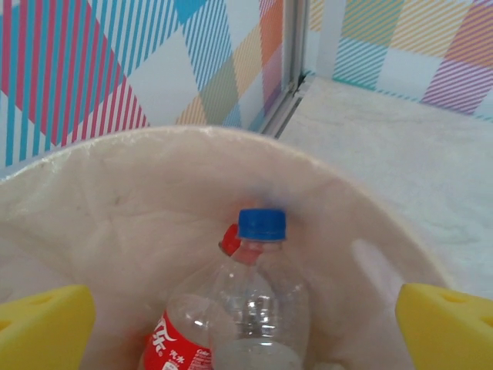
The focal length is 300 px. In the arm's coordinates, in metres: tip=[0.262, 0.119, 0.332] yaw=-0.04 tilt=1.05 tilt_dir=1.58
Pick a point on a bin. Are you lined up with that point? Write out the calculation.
Bin: at (120, 213)
Going straight down, the gripper lands at: (259, 343)
Gap right in the picture ≈ -0.093 m
Gap up in the picture ≈ 0.080 m
Picture right, in the arm's axes = (cos(yaw), sin(yaw)) = (cos(-0.04), sin(-0.04)) = (0.999, -0.040)
Picture up, in the arm's axes = (-sin(yaw), cos(yaw)) = (0.040, 0.999)
Move = gap right × picture right + gap up × picture up = -0.093 × (0.999, -0.040) + 0.080 × (0.040, 0.999) = (-0.090, 0.084) m
New position = tip + move = (0.262, 0.119) + (-0.090, 0.084) = (0.172, 0.203) m
Distance to move = √((-0.090)² + 0.084²) = 0.123 m
Lined up (within 0.02 m)? 0.123 ≥ 0.02, so no
